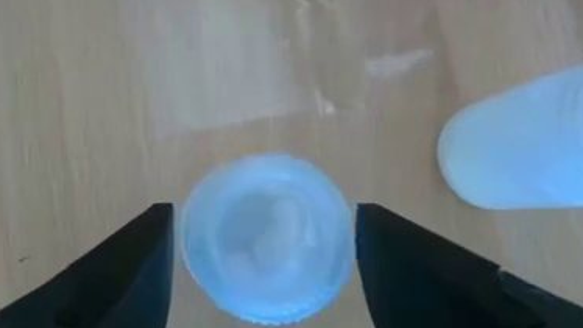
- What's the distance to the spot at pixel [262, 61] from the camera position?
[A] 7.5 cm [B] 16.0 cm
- B
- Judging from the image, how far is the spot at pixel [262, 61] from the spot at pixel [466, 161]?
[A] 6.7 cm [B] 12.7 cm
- A
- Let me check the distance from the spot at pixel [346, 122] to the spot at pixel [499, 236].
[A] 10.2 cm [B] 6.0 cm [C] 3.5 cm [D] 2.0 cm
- B
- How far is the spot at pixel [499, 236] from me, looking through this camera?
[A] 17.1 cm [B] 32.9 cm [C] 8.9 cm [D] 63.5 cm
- A
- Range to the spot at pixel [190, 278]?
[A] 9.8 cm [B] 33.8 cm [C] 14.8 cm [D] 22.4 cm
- C
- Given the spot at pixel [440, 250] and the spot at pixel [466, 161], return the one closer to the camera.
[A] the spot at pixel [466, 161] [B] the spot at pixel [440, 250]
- B
